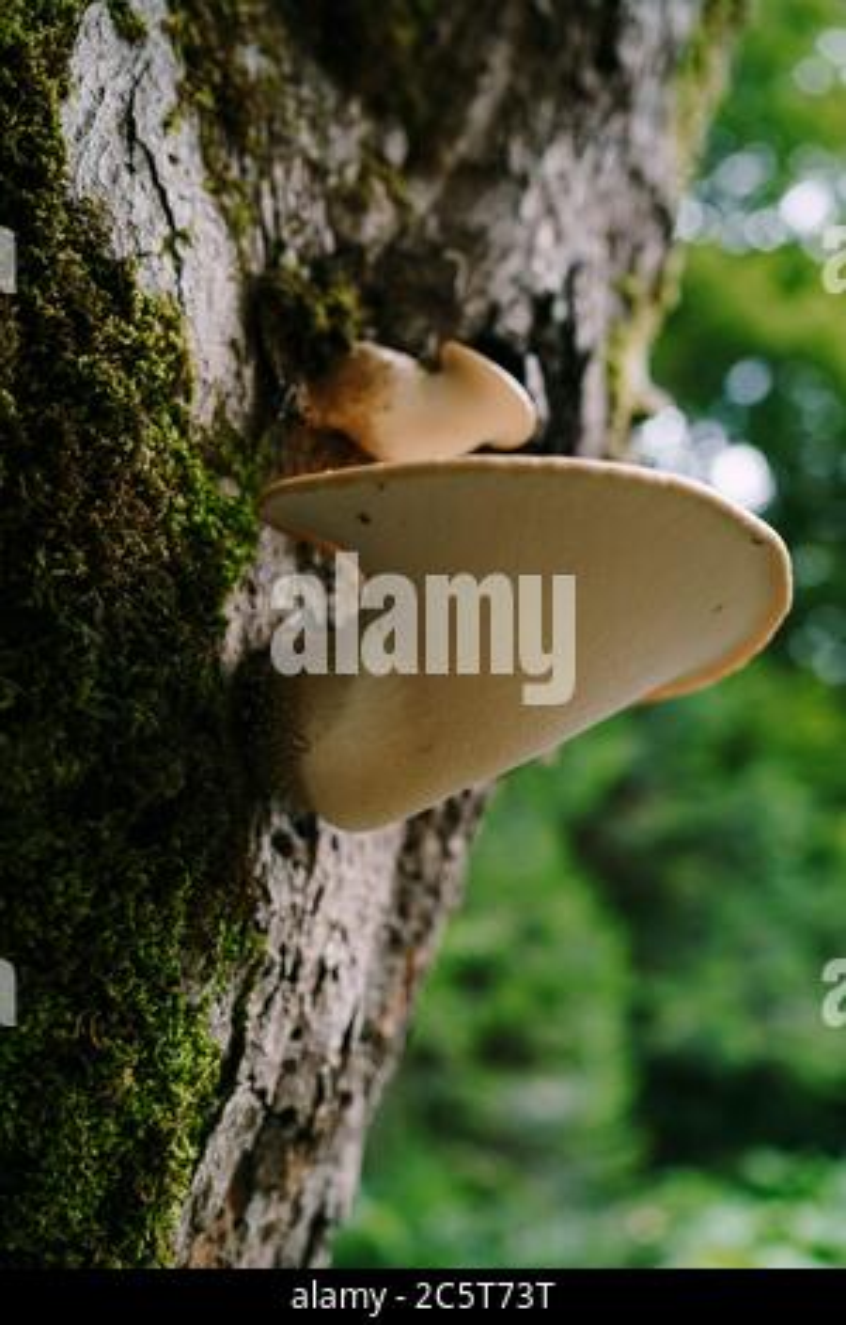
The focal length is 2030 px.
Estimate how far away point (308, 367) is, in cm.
77.4
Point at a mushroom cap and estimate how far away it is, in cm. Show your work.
Position in the image: (523, 525)
Edges: (291, 694), (765, 525)
Span in pixels = sqrt((765 - 291)**2 + (694 - 525)**2) = 503 px
True span ~ 16.0 cm
Distance = focal length * true span / span in pixels = 2030 * 16.0 / 503 = 64.6 cm
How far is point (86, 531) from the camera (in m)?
0.626
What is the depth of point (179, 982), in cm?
64.0
